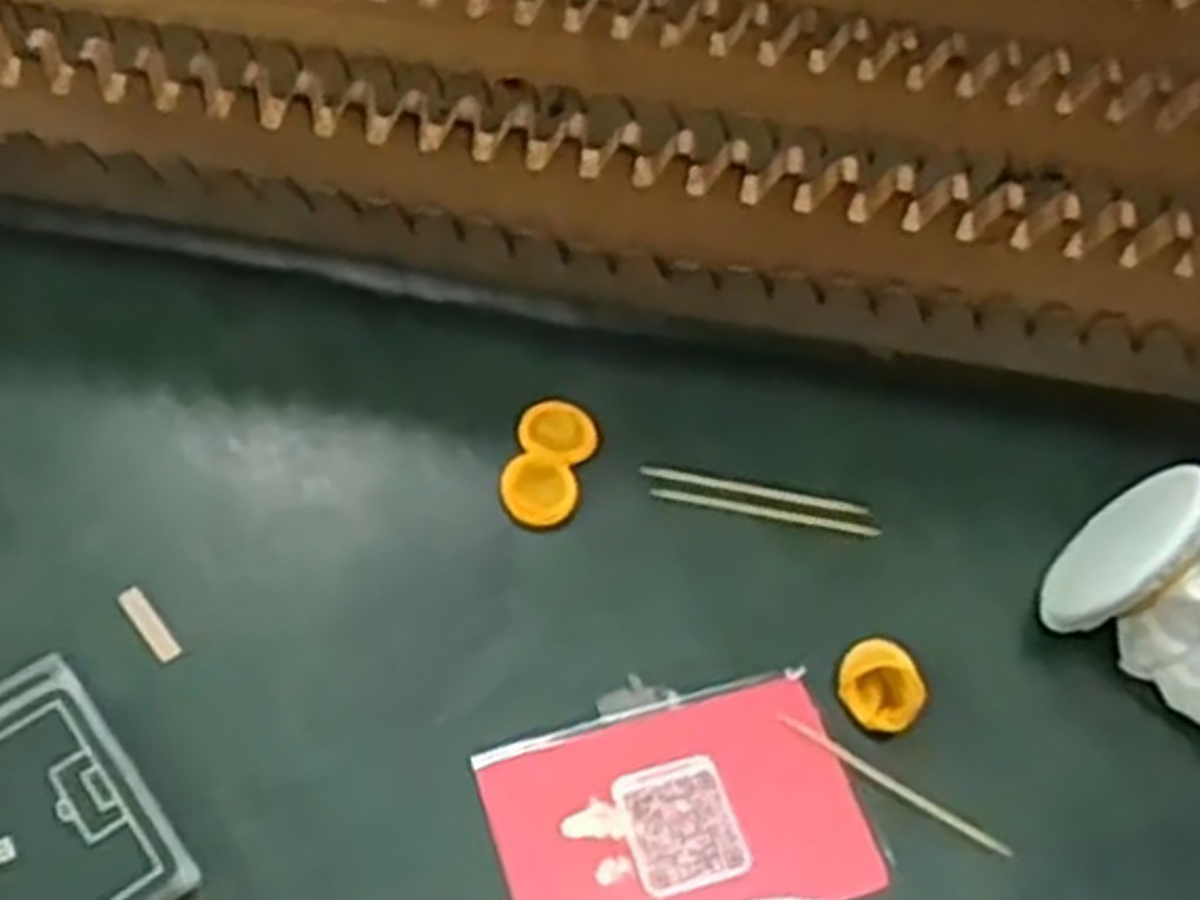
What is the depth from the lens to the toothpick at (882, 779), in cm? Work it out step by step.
Edge pixels: (780, 717), (1011, 857)
Actual size across the line of sight: about 6.5 cm
Apparent size = sqrt((1011 - 780)^2 + (857 - 717)^2) = 270 px
Focal length: about 1430 px
Distance = focal length * actual size / apparent size = 1430 * 6.5 / 270 = 34.4 cm
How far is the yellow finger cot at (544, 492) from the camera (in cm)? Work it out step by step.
Edge pixels: (498, 491), (580, 491)
Actual size across the line of sight: about 2.2 cm
Apparent size = 580 - 498 = 82 px
Distance = focal length * actual size / apparent size = 1430 * 2.2 / 82 = 38.4 cm
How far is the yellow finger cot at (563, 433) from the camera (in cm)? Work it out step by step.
Edge pixels: (515, 434), (600, 434)
Actual size across the line of sight: about 2.4 cm
Apparent size = 600 - 515 = 85 px
Distance = focal length * actual size / apparent size = 1430 * 2.4 / 85 = 40.4 cm
